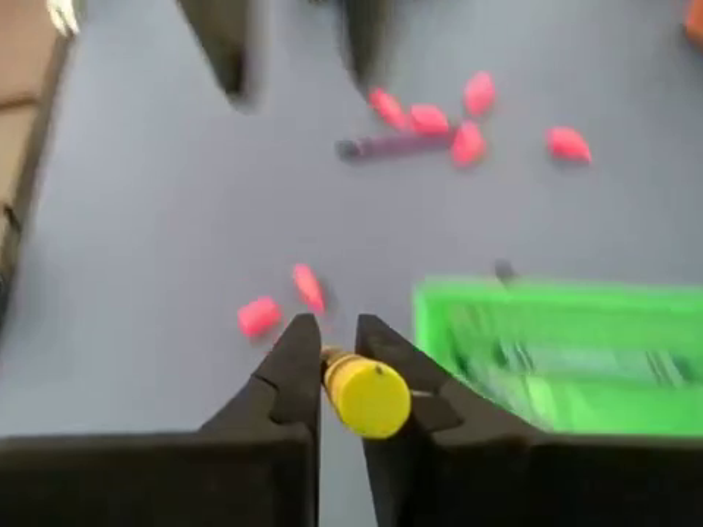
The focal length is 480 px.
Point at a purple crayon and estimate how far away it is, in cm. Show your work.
Position in the image: (399, 145)
Opposite edges: (338, 152), (452, 138)
Apparent span = √((452 - 338)² + (152 - 138)²) = 115 px
Actual span ≈ 7.9 cm
Distance from the camera = focal length · actual span / apparent span = 480 · 7.9 / 115 = 33.0 cm
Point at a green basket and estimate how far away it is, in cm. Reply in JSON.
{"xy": [604, 359], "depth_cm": 23.4}
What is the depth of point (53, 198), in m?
0.370
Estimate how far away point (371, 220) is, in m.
0.307
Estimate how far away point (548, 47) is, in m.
0.353
